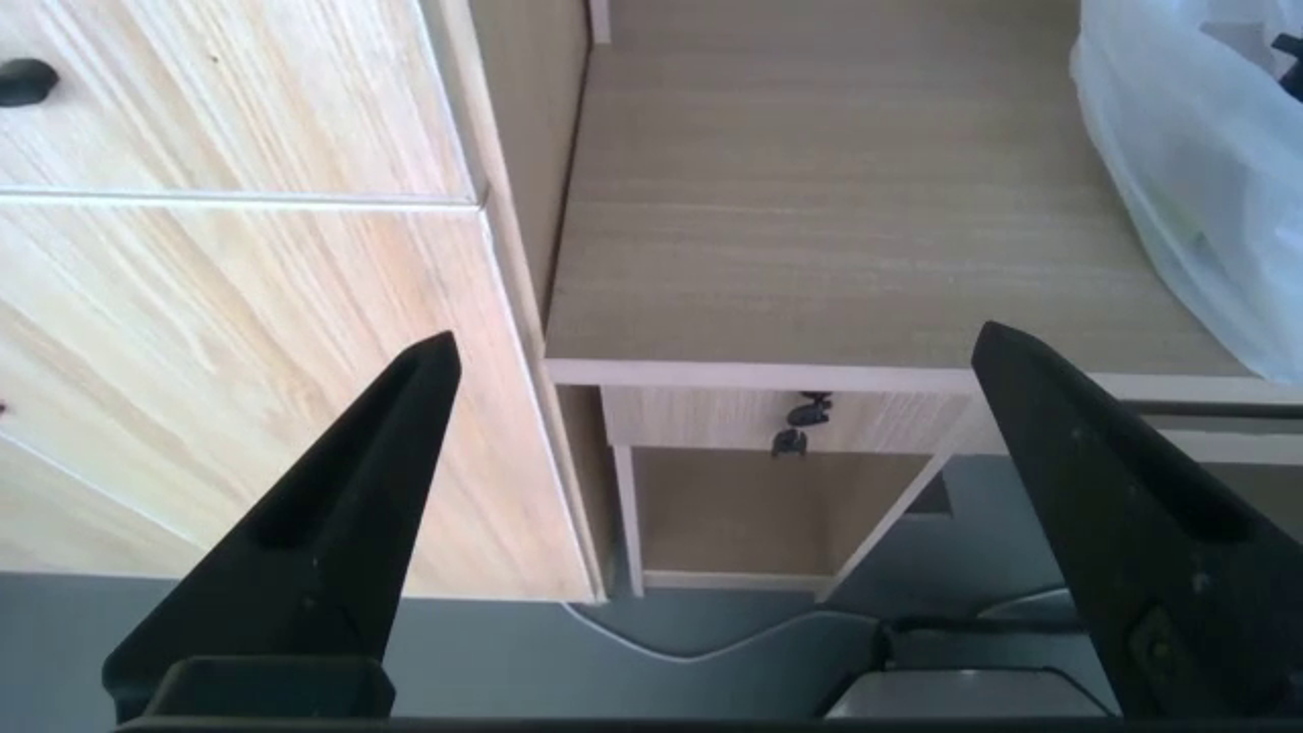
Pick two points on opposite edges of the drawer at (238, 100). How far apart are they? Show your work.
Actual size ≈ 16.7 cm
Edge pixels: (45, 100), (446, 100)
Size in the image = 446 - 45 = 401 px
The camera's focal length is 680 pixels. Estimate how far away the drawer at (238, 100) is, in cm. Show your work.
Distance = focal length * actual size / size in the image = 680 * 16.7 / 401 = 28.3 cm
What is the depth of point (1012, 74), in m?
0.57
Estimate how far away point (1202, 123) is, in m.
0.39
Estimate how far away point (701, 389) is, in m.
0.45
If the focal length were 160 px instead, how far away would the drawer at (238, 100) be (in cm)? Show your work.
Distance = focal length * actual size / size in the image = 160 * 16.7 / 401 = 6.7 cm
